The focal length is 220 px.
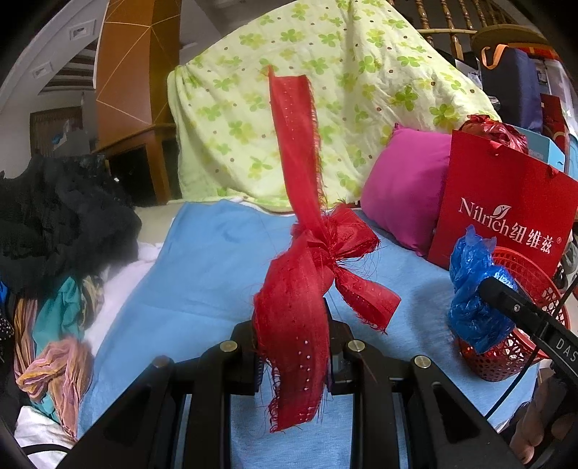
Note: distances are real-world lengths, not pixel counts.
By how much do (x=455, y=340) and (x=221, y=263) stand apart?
1.810 feet

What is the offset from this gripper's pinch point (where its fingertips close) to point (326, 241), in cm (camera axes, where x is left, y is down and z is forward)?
(-1.9, -3.6, -2.6)

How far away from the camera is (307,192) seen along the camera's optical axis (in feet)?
0.33

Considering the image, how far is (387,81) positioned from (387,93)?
0.165 ft

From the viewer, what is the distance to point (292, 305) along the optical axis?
7.6 centimetres

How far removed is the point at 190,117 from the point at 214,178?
354 mm

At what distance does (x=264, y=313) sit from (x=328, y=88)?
44.62 inches

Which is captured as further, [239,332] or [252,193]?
[252,193]

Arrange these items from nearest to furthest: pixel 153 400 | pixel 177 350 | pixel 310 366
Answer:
pixel 153 400 → pixel 310 366 → pixel 177 350

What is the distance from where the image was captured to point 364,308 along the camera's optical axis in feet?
0.39

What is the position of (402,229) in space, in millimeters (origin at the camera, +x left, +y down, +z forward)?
(-293, -36, 511)

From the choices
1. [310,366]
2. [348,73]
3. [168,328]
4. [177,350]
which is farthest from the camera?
[348,73]

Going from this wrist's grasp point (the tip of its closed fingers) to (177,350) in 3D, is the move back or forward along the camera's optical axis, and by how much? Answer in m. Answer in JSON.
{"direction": "forward", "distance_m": 0.184}

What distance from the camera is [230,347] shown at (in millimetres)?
75

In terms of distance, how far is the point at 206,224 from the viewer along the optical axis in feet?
2.22

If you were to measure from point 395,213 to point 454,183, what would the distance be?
0.699ft

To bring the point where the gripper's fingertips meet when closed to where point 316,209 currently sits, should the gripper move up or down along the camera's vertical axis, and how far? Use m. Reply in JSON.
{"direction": "up", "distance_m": 0.051}

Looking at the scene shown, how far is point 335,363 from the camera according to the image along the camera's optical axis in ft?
0.23

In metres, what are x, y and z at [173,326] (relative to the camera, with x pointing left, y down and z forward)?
(0.221, 0.159, 0.363)

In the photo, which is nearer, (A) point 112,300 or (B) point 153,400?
(B) point 153,400

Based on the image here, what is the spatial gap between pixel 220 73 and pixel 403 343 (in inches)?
51.13

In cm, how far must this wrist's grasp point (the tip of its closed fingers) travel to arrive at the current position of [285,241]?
50.0

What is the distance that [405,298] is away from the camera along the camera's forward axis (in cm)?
39.2

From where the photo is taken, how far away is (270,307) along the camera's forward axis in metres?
0.08

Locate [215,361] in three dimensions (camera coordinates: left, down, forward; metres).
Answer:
(0.025, 0.041, 0.066)

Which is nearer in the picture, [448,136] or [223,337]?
[223,337]

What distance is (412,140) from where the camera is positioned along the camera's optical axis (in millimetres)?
551
